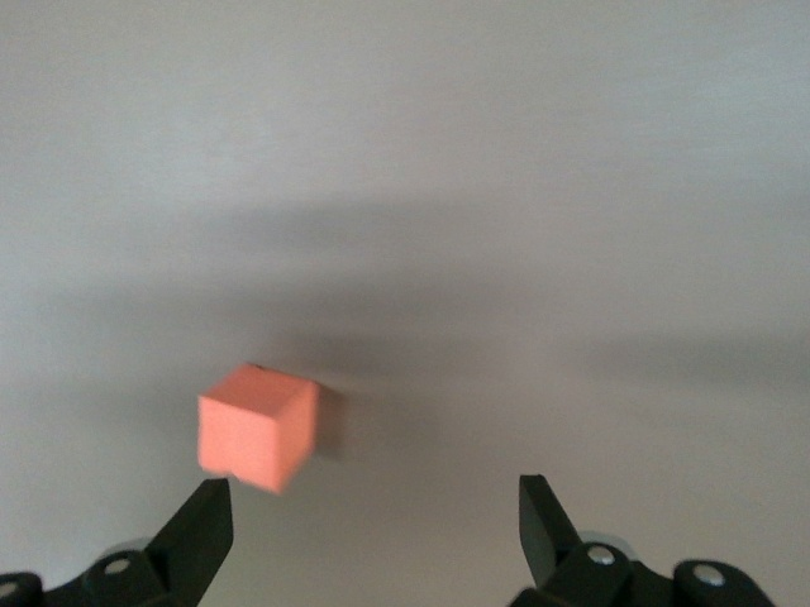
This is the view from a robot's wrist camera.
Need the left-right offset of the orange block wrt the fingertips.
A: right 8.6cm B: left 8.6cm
B
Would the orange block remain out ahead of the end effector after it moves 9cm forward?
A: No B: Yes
B
